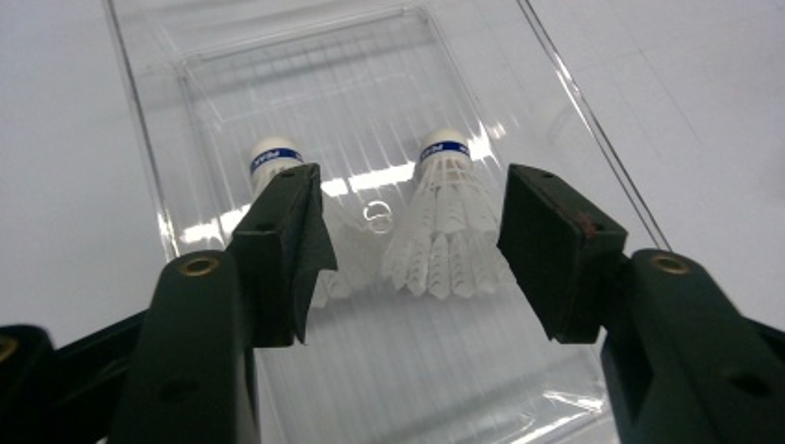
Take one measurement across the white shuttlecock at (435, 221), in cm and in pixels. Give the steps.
Physical span ~ 7.0 cm
Edges: (420, 153), (451, 292)
Span in the image = sqrt((451 - 420)**2 + (292 - 153)**2) = 142 px
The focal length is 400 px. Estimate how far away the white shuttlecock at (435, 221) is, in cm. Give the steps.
Depth = focal length * physical span / span in the image = 400 * 7.0 / 142 = 19.7 cm
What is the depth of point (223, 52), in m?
0.23
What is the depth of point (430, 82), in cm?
23.8
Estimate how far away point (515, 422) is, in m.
0.19
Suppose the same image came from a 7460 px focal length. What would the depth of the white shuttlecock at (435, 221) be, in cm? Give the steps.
Depth = focal length * physical span / span in the image = 7460 * 7.0 / 142 = 367.7 cm
